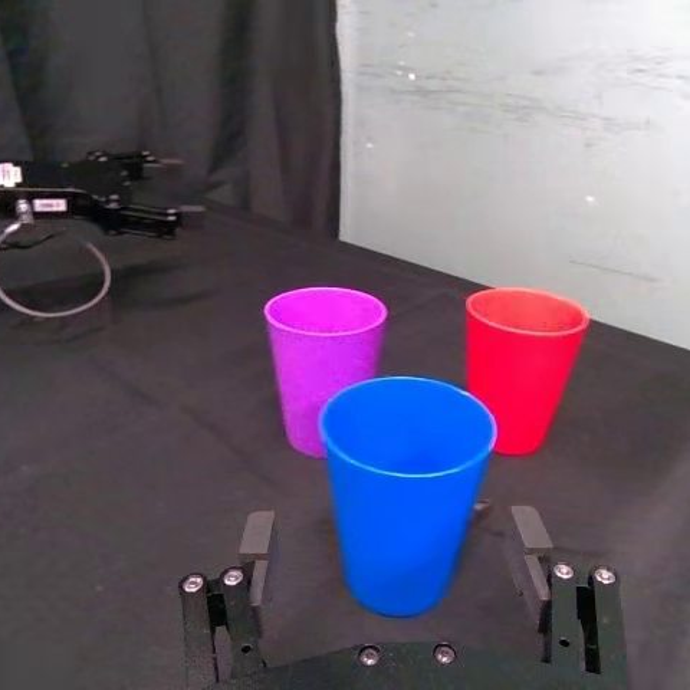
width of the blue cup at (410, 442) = 5 cm
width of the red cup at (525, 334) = 5 cm
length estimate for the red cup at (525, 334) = 10 cm
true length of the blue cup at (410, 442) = 9 cm
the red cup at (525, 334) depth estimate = 28 cm
